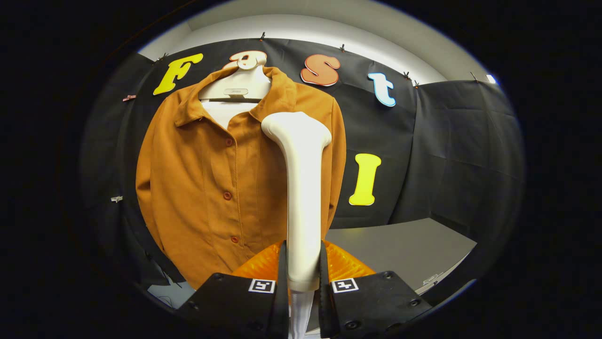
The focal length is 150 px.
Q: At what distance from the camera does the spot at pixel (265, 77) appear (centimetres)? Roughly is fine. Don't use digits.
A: Twenty-four centimetres
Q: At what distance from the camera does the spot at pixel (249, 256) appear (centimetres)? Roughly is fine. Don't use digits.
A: Twenty-five centimetres
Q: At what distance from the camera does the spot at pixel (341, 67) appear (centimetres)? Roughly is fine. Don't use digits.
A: Sixty-two centimetres
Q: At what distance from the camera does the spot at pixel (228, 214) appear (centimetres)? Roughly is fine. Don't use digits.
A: Twenty-three centimetres
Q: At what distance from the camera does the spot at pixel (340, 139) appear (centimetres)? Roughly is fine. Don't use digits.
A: Twenty-seven centimetres
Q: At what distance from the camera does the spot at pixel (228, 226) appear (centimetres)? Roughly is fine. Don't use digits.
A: Twenty-four centimetres
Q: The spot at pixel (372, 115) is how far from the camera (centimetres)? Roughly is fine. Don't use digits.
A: Seventy-one centimetres
